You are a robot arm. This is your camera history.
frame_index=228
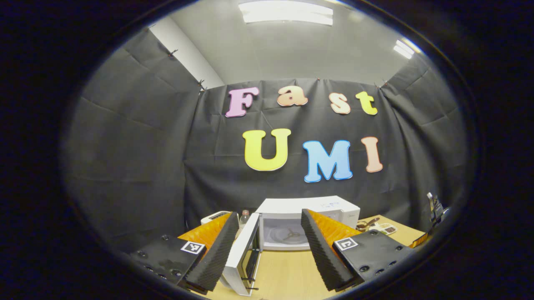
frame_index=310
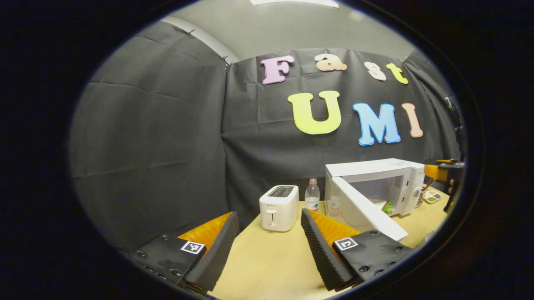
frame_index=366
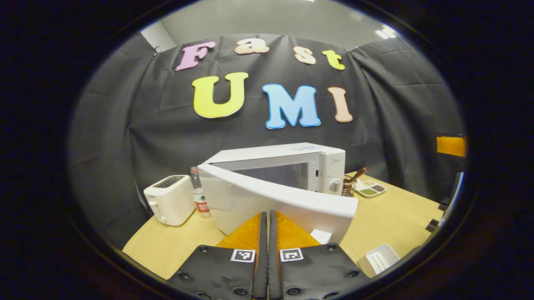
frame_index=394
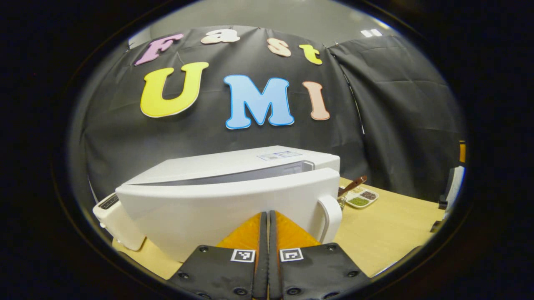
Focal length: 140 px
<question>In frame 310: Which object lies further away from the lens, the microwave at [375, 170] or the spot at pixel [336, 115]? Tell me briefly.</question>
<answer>The spot at pixel [336, 115] is the more distant one.</answer>
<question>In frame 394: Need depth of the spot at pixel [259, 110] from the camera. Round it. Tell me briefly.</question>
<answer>I'd say 25 in.</answer>
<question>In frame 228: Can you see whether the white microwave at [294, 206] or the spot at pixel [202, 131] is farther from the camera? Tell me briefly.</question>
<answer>The spot at pixel [202, 131] is further away.</answer>
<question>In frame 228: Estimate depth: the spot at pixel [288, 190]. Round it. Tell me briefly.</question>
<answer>34 in.</answer>
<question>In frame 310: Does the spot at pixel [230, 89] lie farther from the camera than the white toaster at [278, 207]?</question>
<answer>yep</answer>
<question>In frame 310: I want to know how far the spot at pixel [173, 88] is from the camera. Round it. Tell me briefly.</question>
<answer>I'd estimate 22 in.</answer>
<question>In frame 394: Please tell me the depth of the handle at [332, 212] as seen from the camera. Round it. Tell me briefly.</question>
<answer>I'd estimate 5 in.</answer>
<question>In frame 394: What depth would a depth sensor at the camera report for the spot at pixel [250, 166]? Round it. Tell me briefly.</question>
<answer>It's roughly 9 in from the lens.</answer>
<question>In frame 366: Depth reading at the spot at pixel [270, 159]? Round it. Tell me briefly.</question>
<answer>15 in, roughly.</answer>
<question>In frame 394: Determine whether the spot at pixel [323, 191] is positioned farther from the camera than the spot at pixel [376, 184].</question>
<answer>nope</answer>
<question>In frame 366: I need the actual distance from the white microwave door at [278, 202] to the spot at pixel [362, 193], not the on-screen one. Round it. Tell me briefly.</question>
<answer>Best guess: 24 in.</answer>
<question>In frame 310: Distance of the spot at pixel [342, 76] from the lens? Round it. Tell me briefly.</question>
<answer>It's 28 in away.</answer>
